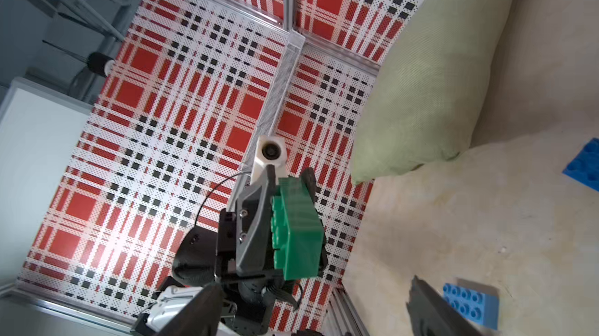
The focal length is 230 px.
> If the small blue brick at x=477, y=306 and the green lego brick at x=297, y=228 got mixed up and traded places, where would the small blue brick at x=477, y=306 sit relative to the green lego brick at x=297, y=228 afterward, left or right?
left
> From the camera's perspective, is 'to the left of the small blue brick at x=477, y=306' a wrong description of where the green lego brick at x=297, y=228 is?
no
